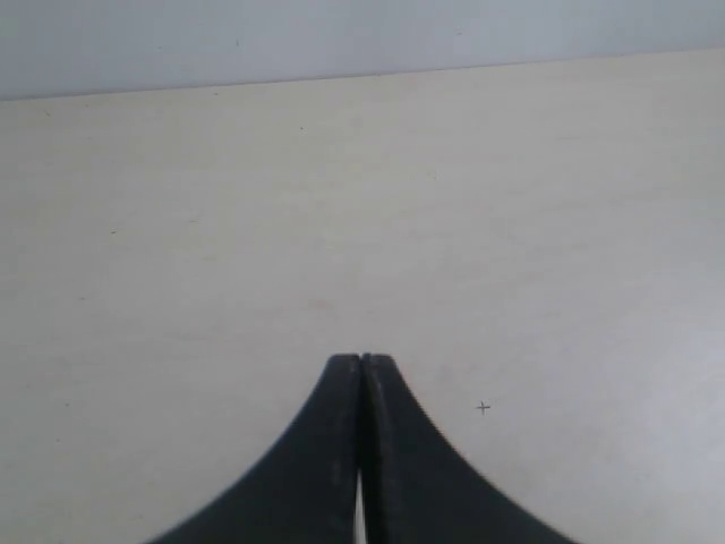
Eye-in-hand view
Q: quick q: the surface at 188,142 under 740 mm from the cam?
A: Yes.
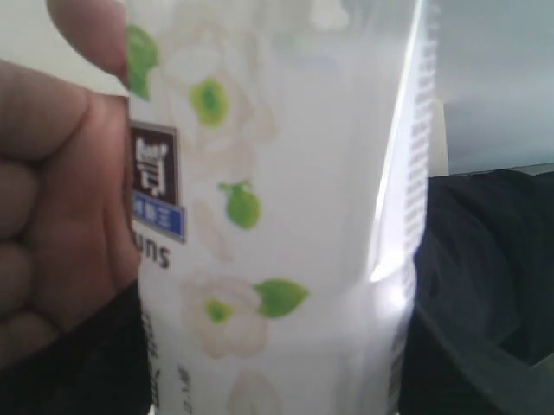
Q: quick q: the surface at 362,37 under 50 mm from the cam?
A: No.
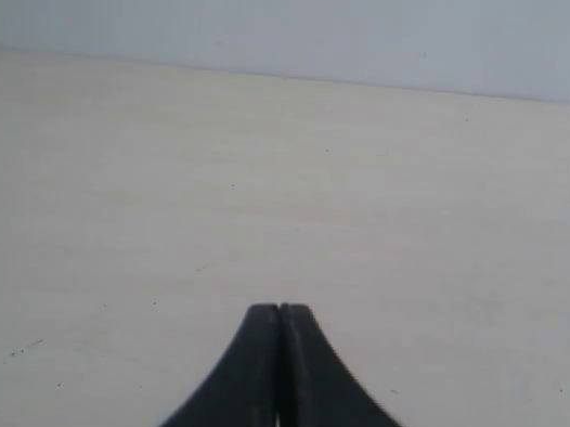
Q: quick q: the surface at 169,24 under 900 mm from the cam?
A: Yes.
